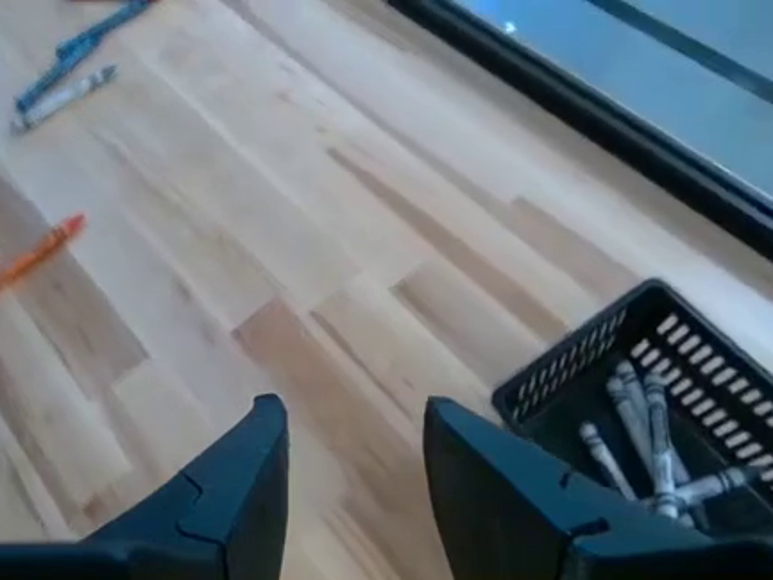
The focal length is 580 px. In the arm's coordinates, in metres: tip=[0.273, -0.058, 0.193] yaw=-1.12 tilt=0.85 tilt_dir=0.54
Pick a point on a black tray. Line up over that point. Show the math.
Black tray: pixel (693, 430)
Spot straight below the gripper: (371, 548)
Error right in the image: about 0.171 m
Error up in the image: about 0.057 m
Image right, in the arm's axes = (cos(yaw), sin(yaw)) = (cos(-1.12), sin(-1.12)) = (0.436, -0.900)
Image up, in the arm's axes = (-sin(yaw), cos(yaw)) = (0.900, 0.436)
Move = error right * image right + error up * image up = 0.171 * (0.436, -0.900) + 0.057 * (0.900, 0.436) = (0.126, -0.129) m
Target = tip + move = (0.273, -0.058) + (0.126, -0.129) = (0.399, -0.187) m
Distance to move = sqrt(0.126^2 + (-0.129)^2) = 0.180 m
Already lined up (within 0.02 m)? 0.180 >= 0.02, so no
